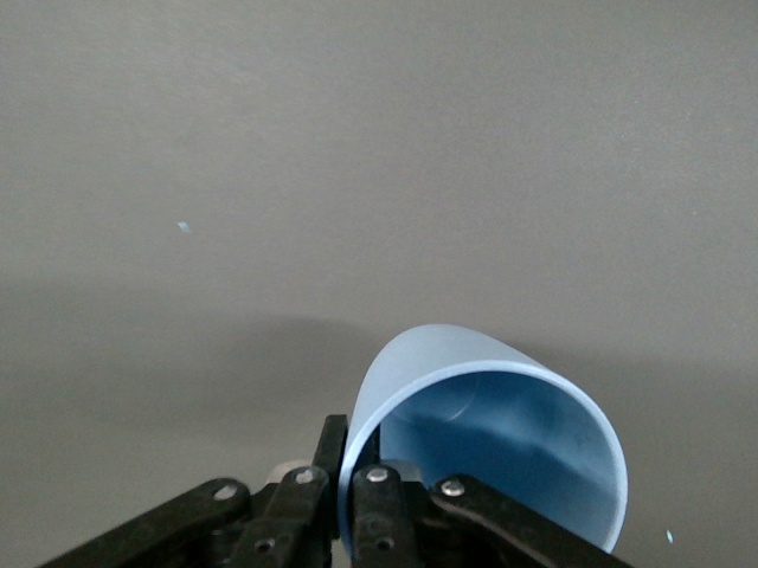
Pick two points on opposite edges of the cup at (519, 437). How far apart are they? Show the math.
Physical size ≈ 7.7 cm
Edge pixels: (347, 437), (617, 438)
Size in pixels = √((617 − 347)² + (438 − 437)²) = 270 px
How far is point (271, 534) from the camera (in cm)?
9.1
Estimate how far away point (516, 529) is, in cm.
9.5
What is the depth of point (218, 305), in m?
0.304
